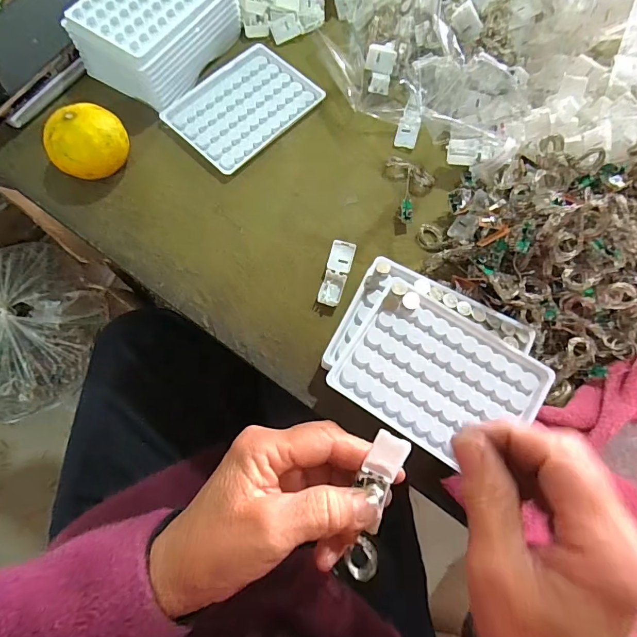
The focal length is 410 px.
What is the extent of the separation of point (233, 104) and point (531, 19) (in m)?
0.292

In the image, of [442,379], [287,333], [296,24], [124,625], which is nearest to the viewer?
[124,625]

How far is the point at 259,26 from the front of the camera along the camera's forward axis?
42.8 cm

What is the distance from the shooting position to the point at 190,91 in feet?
1.303

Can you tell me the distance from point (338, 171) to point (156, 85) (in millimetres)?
176

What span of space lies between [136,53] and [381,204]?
0.240 metres

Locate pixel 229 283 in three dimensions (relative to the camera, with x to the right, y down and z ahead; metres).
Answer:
(-0.073, -0.029, 0.340)

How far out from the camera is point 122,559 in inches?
8.23

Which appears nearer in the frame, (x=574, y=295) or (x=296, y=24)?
(x=574, y=295)

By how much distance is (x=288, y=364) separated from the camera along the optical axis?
32.1 centimetres

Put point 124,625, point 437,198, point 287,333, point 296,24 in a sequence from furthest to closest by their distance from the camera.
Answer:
point 296,24
point 437,198
point 287,333
point 124,625

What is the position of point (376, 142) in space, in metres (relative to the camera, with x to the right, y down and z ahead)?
(0.054, -0.163, 0.384)

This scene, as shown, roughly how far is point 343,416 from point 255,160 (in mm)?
238

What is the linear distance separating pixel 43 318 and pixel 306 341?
30.68 inches

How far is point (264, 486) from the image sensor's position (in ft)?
0.736

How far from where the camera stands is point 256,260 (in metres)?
0.347

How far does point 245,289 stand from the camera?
13.33 inches

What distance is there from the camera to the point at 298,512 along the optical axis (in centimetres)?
20.6

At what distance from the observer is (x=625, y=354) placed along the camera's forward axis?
0.309 metres

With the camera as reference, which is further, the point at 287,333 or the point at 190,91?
the point at 190,91

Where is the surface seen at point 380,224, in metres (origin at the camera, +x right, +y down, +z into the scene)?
(0.053, -0.081, 0.357)

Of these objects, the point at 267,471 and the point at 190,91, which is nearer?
the point at 267,471

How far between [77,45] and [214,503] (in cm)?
41.5
